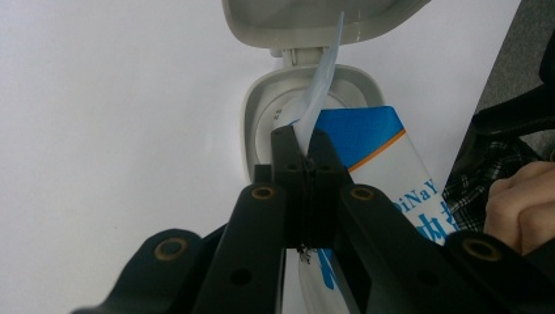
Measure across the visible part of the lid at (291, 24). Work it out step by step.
Real size: about 7.2 cm
Edge pixels: (228, 24), (399, 24)
Size in pixels = 399 - 228 = 171 px
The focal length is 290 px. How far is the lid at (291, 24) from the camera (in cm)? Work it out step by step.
Distance = focal length * real size / size in pixels = 290 * 7.2 / 171 = 12.2 cm
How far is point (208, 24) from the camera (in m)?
0.233
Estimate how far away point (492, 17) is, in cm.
25.5
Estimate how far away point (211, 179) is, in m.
0.237
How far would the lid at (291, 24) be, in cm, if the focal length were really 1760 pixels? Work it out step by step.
Distance = focal length * real size / size in pixels = 1760 * 7.2 / 171 = 74.1 cm
